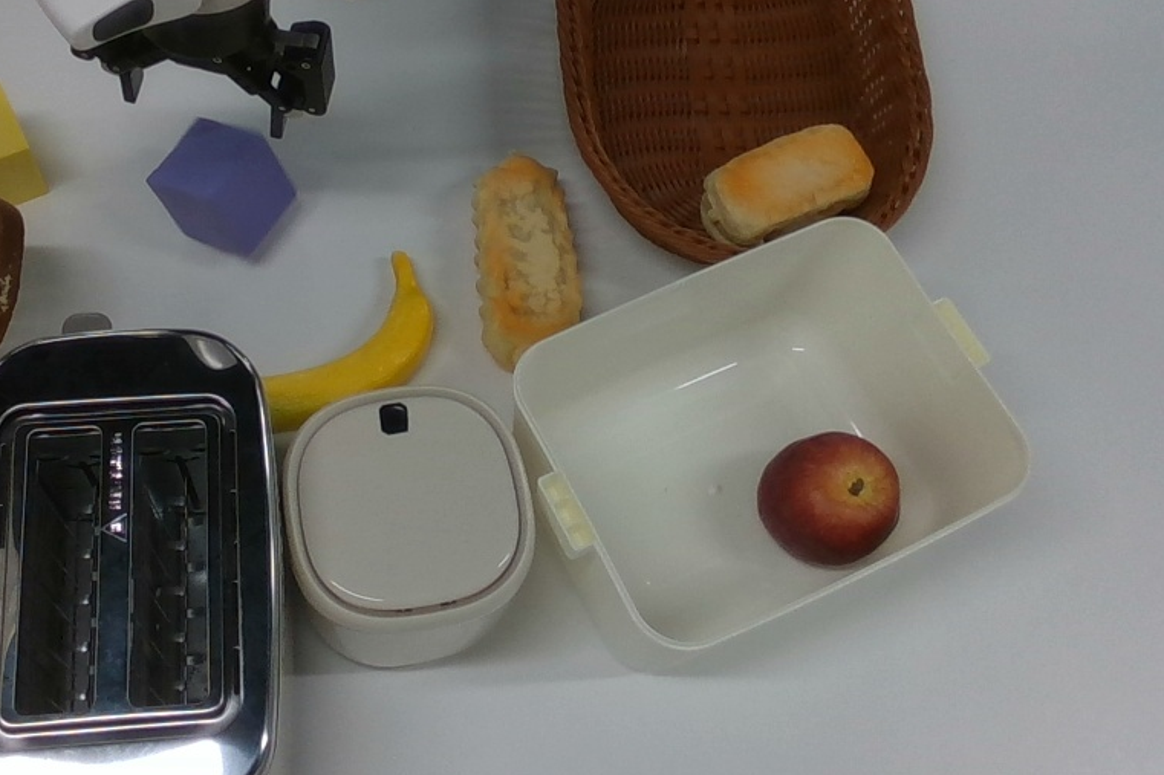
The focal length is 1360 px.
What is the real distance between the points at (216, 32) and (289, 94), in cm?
10.0
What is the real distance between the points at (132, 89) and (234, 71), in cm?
9.2
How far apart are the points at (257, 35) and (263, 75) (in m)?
0.05
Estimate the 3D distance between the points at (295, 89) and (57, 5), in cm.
18.8
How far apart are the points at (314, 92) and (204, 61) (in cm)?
6.5
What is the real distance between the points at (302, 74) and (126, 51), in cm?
10.6
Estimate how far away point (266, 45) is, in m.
0.75
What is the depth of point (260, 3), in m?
0.71
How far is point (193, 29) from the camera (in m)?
0.70
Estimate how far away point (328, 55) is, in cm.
77.6
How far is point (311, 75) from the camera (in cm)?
76.2
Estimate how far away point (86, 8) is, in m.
0.63
